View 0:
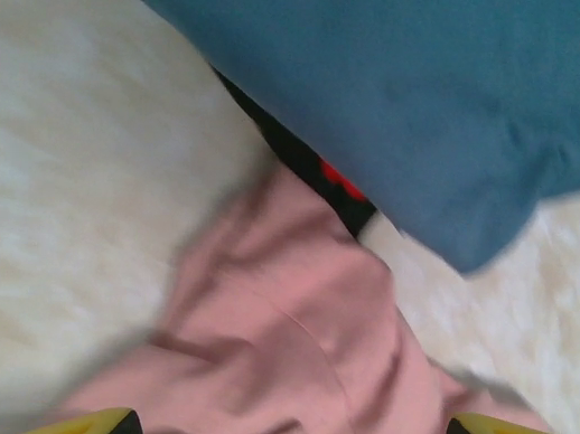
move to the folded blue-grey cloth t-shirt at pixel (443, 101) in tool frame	68mm to the right, 54mm up, 144mm forward
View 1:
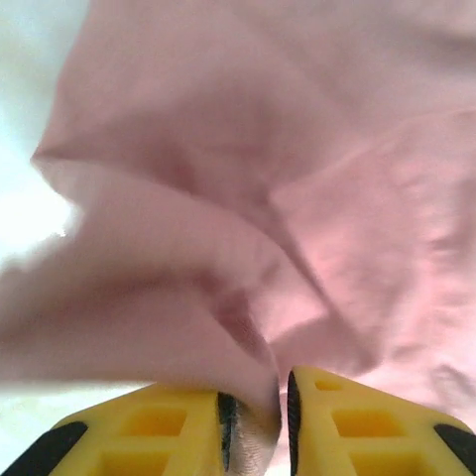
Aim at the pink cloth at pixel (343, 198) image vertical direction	Up
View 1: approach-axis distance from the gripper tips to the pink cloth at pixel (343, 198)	59mm
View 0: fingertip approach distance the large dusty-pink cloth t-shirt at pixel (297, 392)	109mm
